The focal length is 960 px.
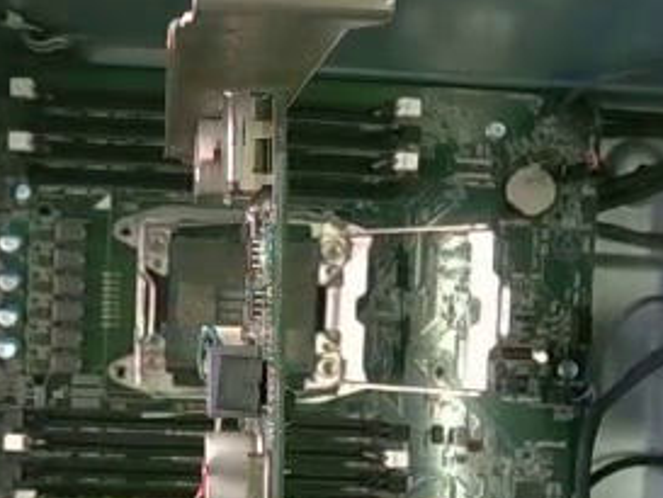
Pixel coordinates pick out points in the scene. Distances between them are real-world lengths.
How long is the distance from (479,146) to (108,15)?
0.16 m

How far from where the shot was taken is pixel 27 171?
0.37 meters

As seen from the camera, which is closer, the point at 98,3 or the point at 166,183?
the point at 98,3

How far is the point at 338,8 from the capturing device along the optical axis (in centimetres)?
12.6

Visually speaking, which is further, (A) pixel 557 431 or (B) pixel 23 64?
(A) pixel 557 431

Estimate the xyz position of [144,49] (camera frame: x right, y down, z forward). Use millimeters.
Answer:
(-71, -74, 366)

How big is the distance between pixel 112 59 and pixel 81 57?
12mm

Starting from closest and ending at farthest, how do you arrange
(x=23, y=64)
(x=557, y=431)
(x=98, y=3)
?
1. (x=98, y=3)
2. (x=23, y=64)
3. (x=557, y=431)

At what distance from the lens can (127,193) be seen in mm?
376

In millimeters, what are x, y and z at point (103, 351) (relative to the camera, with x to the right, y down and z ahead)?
(-90, 40, 368)

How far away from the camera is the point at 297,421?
14.90 inches

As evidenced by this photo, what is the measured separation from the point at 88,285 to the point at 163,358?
41 mm

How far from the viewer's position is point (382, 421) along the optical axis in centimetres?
38.0

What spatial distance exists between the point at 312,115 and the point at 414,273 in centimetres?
7.4

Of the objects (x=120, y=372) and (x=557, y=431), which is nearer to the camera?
(x=120, y=372)

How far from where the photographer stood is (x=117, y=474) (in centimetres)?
36.4

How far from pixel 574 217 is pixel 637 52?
77 mm

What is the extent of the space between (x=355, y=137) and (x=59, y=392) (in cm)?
15.4

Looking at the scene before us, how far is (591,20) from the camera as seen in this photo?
32.1 cm

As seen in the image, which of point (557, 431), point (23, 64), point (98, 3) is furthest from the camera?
point (557, 431)

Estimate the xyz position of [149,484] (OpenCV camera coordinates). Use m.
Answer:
(-0.072, 0.093, 0.365)

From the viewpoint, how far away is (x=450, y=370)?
0.39 meters

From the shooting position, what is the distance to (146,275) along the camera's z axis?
371 millimetres
